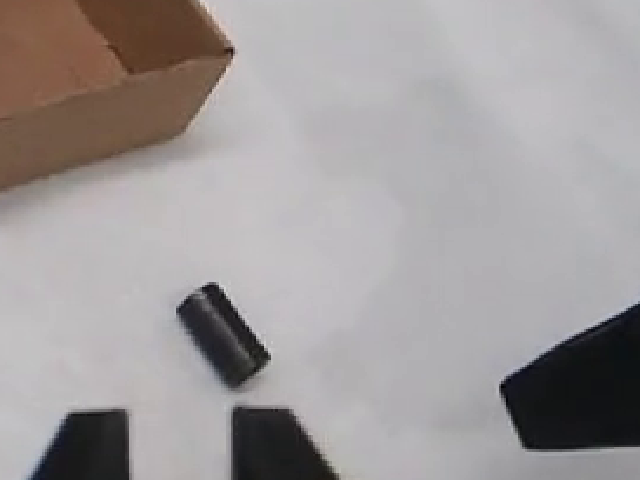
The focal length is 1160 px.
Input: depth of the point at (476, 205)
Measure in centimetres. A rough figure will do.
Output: 53 cm.
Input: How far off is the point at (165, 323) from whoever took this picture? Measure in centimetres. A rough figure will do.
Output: It's 41 cm away.
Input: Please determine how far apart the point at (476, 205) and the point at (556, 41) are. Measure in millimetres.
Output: roughly 157 mm
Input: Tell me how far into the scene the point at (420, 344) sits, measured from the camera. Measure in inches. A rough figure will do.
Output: The depth is 18 in.
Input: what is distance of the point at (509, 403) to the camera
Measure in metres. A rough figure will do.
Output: 0.36 m.
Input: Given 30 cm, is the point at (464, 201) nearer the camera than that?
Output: nope
